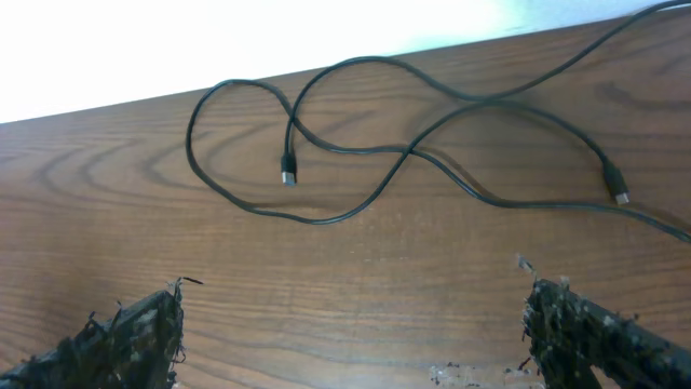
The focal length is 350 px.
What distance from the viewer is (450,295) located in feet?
0.96

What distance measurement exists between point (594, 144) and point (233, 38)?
35.2 centimetres

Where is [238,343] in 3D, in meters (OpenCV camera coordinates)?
(-0.101, 0.145, 0.337)

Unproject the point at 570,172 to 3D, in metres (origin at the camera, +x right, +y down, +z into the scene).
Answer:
(0.191, -0.017, 0.291)

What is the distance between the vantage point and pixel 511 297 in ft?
0.91

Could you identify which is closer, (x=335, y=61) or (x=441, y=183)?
(x=441, y=183)

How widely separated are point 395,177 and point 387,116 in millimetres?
68

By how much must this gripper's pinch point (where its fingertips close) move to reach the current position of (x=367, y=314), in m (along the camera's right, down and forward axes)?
(0.022, 0.072, 0.213)

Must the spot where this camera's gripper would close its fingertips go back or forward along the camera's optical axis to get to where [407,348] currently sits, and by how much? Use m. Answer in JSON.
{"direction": "forward", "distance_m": 0.195}

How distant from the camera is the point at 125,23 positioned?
13.69 inches

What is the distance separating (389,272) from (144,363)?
25.0 cm

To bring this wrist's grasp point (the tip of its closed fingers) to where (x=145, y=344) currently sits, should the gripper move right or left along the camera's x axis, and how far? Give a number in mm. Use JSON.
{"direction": "left", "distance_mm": 46}

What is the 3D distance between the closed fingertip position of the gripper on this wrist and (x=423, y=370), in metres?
0.23

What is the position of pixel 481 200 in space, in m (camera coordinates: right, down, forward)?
(0.122, 0.007, 0.307)

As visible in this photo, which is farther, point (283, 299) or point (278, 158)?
point (278, 158)

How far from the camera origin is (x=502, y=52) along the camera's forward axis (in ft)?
1.12

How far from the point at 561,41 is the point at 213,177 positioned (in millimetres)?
385

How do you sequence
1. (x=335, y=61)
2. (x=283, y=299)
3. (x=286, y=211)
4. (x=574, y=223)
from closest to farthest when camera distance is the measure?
1. (x=574, y=223)
2. (x=283, y=299)
3. (x=286, y=211)
4. (x=335, y=61)

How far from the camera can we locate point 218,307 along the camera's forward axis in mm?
355

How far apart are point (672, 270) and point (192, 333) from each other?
41.4cm

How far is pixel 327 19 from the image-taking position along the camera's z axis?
332mm

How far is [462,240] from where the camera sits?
0.30 metres

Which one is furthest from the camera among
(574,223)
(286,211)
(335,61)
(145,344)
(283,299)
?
(335,61)

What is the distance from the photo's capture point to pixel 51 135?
523mm

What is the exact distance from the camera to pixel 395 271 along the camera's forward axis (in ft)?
1.02

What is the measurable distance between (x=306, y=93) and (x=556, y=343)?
0.36 m
